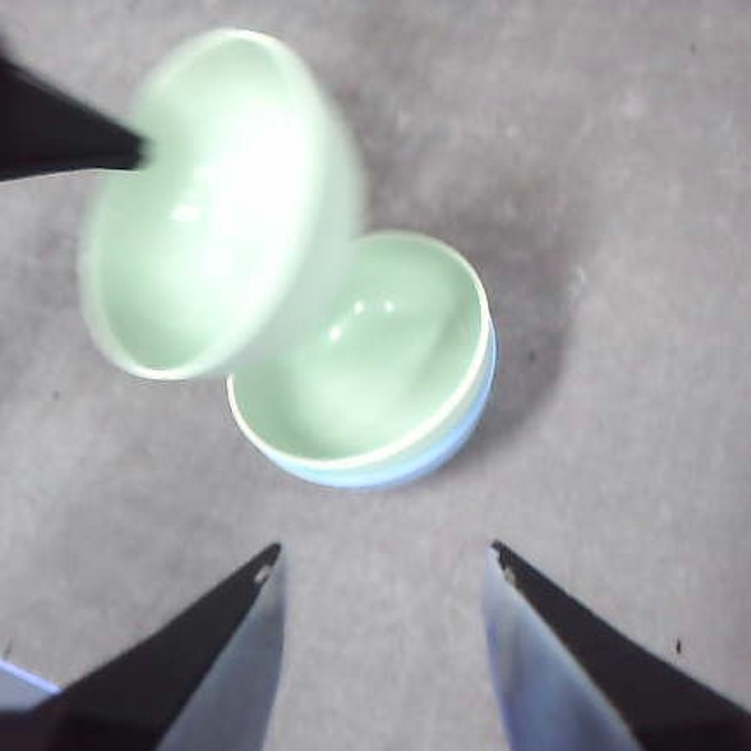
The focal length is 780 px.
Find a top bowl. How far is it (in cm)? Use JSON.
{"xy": [213, 258], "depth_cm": 35.0}
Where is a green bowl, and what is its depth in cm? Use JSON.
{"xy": [386, 372], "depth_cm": 44.2}
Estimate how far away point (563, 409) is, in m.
0.412
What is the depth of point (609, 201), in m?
0.460
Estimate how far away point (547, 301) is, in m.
0.441
